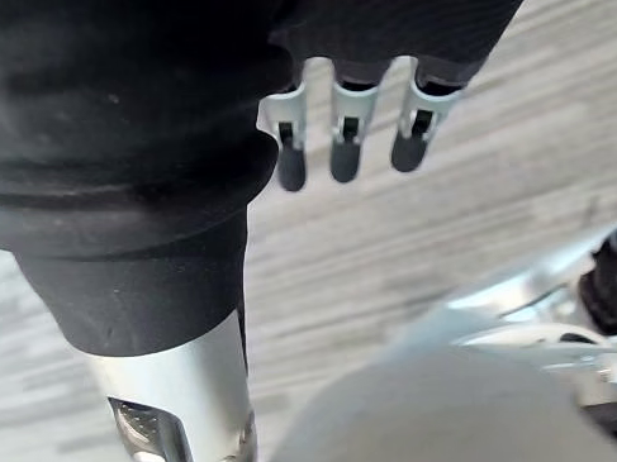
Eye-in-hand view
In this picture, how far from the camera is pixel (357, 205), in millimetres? 633 mm or so.
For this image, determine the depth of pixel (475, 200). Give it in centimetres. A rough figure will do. Around 56 cm.
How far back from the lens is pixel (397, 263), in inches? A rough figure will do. Its depth is about 23 in.
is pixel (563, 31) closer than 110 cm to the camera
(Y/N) Y
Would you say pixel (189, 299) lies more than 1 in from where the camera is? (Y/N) Y
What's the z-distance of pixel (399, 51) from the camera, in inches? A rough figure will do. Roughly 3 in from the viewpoint.
